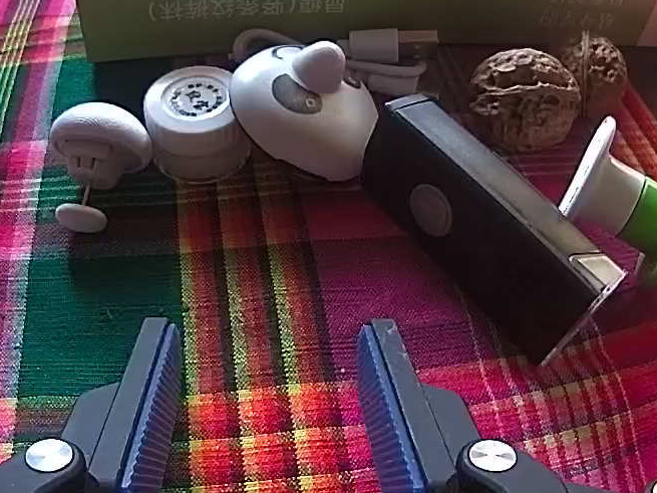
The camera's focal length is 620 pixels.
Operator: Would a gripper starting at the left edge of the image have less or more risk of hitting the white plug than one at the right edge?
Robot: more
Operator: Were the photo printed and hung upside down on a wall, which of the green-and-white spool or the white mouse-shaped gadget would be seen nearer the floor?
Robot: the white mouse-shaped gadget
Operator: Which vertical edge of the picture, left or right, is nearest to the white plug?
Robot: left
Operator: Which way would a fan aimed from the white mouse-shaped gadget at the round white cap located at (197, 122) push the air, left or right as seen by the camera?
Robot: left
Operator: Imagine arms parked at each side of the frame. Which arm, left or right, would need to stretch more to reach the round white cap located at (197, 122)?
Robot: right
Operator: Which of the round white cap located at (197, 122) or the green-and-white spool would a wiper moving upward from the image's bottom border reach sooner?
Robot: the green-and-white spool
